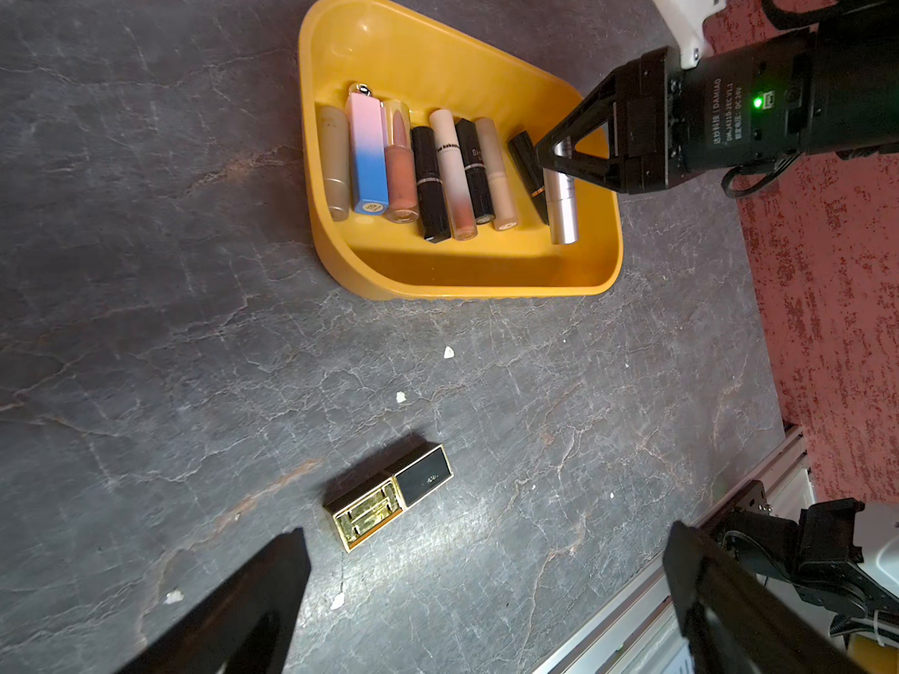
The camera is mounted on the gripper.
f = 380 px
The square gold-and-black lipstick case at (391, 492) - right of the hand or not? no
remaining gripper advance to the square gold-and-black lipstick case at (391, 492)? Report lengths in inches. around 4.0 in
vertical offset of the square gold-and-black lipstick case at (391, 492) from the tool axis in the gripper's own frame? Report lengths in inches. down 3.7 in
